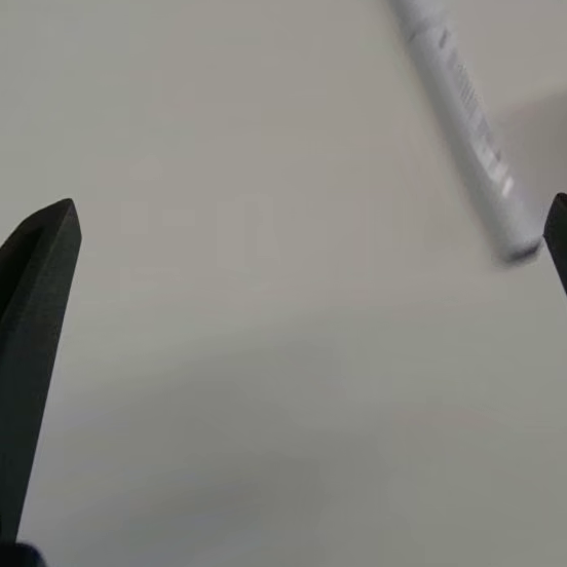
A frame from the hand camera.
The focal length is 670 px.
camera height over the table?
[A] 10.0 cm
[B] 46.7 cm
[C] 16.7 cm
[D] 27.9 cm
D
